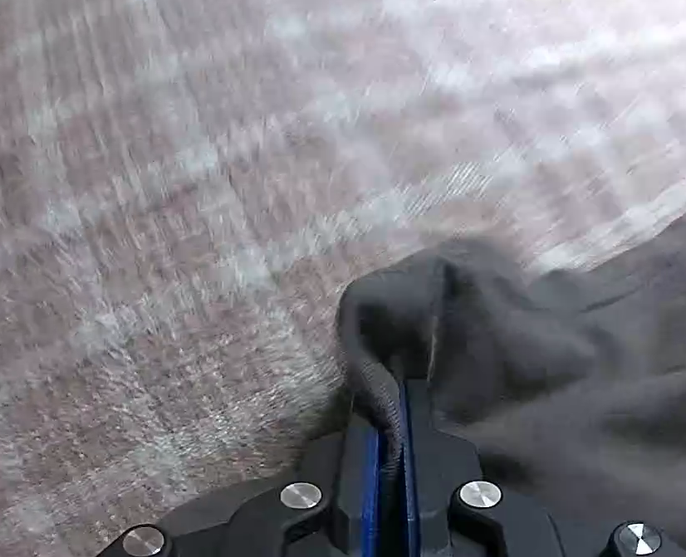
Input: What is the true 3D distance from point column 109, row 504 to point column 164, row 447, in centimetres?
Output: About 2.6 centimetres
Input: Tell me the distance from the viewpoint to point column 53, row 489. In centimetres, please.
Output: About 12.5 centimetres
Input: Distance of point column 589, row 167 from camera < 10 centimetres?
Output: No
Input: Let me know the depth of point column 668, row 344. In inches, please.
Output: About 7.2 inches
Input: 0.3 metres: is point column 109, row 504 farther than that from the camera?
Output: No
